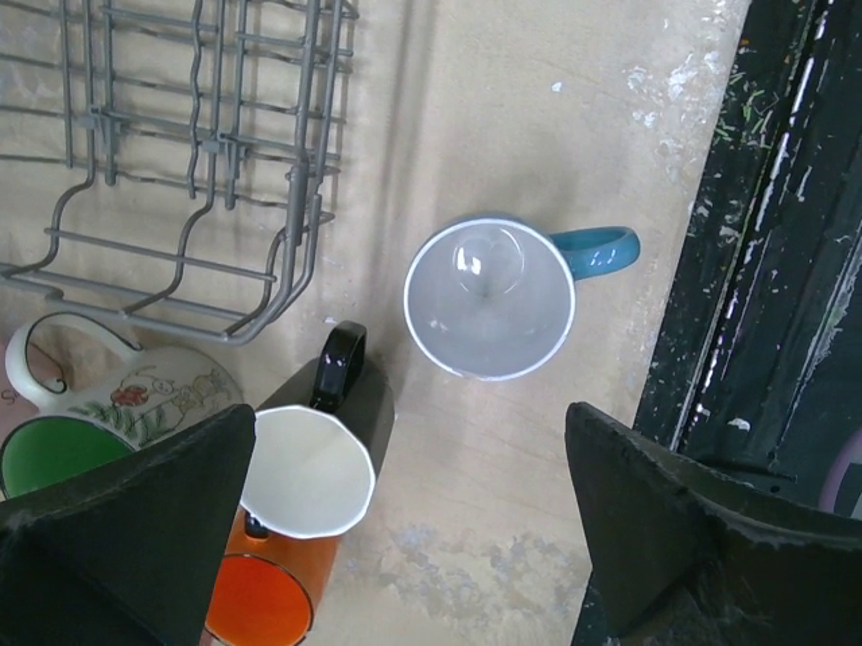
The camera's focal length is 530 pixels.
- If this photo were flipped top-to-bottom, would the blue mug at pixel (489, 285) appear to the right or left of the orange cup at pixel (274, 575)?
- right
- If you flipped this picture across its horizontal axis, on which side of the orange cup at pixel (274, 575) would the blue mug at pixel (489, 285) be: right or left?
- right
